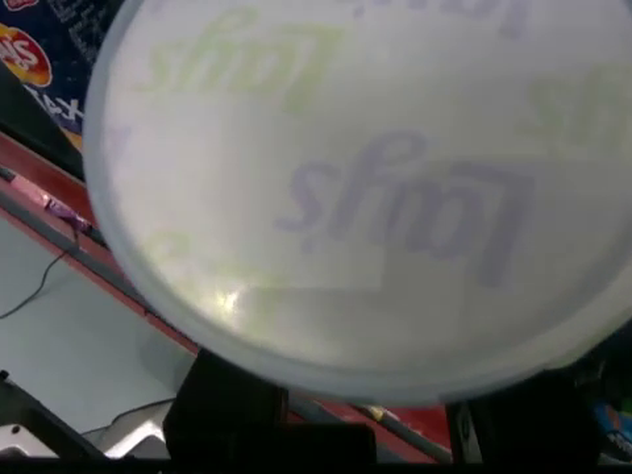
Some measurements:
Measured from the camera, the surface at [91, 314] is 128.2 centimetres away.
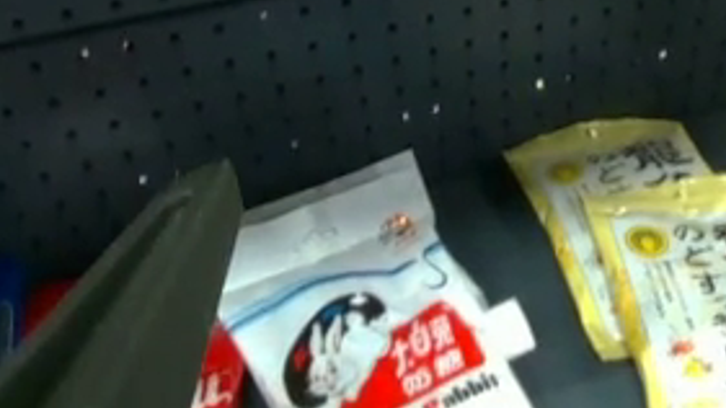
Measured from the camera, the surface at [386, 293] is 47.6 centimetres away.
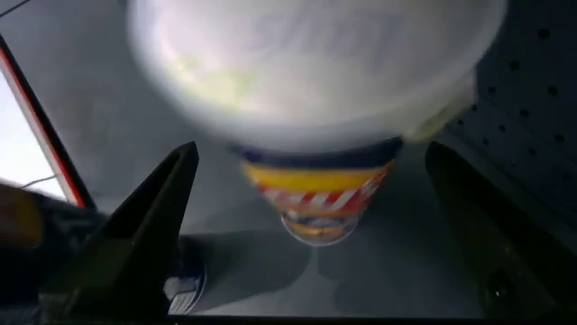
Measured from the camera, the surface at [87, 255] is 7.2 centimetres away.
